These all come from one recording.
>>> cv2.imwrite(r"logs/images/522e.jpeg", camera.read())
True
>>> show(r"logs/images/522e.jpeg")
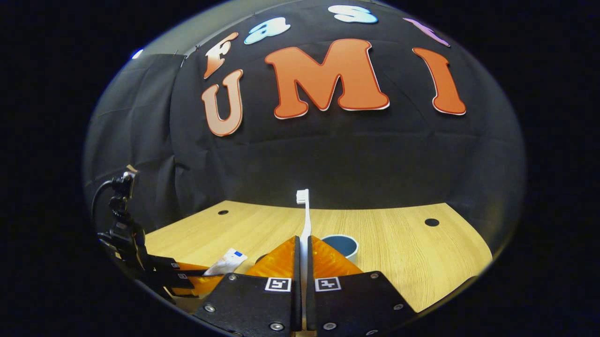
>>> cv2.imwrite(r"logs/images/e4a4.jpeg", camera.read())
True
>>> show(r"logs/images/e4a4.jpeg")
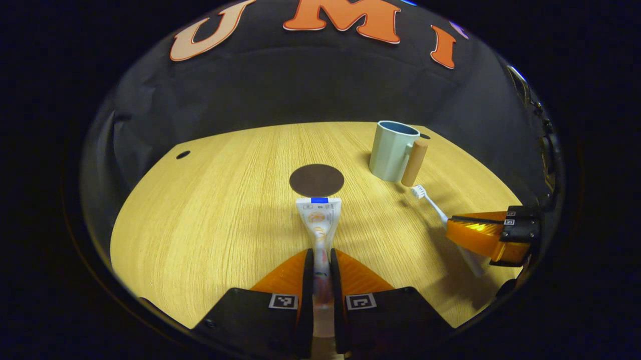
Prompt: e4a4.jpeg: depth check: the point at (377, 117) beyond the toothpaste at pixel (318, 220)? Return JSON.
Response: {"value": true}

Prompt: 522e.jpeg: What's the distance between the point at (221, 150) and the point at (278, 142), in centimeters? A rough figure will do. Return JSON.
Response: {"value_cm": 31}

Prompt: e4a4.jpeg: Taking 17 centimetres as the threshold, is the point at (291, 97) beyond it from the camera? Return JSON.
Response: {"value": true}

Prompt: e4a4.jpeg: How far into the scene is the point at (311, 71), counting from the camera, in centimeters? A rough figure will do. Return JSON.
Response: {"value_cm": 36}

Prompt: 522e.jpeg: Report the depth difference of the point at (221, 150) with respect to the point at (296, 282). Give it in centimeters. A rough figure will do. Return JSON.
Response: {"value_cm": 55}

